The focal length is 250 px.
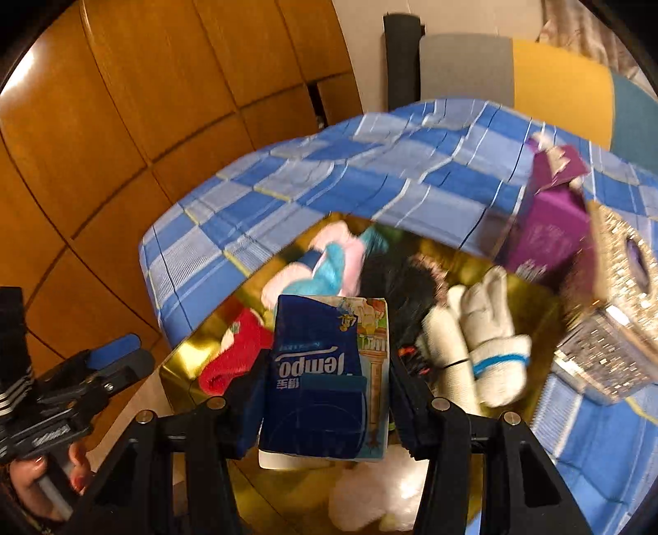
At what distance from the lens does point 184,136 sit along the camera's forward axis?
661 mm

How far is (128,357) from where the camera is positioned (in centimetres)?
12.1

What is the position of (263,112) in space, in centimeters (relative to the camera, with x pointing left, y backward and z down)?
(26.1, -84.0, -72.2)

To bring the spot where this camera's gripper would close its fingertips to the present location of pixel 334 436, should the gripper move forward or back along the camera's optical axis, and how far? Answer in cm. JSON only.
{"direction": "back", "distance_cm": 4.3}

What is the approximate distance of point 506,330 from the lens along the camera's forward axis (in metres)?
0.156

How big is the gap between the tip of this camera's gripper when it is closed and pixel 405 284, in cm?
10.5

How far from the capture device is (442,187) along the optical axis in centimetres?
35.4

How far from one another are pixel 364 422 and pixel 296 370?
0.115ft

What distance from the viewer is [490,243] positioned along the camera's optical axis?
265 millimetres

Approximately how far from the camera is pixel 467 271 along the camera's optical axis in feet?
0.717

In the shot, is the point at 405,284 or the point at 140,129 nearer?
the point at 405,284

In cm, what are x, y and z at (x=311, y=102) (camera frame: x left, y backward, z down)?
(7.4, -96.9, -88.4)

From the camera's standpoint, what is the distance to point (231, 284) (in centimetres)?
34.2

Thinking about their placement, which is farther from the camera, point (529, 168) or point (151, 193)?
point (151, 193)

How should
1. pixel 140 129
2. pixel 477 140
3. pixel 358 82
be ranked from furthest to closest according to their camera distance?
pixel 358 82 > pixel 140 129 > pixel 477 140

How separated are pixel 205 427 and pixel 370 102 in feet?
5.189

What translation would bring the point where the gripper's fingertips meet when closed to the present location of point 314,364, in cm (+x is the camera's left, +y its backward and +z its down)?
(0.6, 2.9, -0.5)

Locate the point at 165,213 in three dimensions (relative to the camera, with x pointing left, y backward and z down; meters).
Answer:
(0.510, -0.660, -0.235)

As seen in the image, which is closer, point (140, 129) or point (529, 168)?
point (529, 168)

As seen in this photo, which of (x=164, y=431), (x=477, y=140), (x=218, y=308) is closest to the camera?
(x=164, y=431)

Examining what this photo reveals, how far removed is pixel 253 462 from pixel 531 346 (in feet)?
0.896

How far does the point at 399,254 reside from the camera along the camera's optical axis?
0.237m

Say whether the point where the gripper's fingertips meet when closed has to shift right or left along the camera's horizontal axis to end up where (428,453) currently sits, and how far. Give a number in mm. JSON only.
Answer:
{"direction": "right", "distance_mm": 31}

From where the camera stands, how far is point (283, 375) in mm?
99

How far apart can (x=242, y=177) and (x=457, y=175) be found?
53.8cm

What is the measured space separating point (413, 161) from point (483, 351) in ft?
1.378

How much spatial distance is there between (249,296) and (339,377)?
195 millimetres
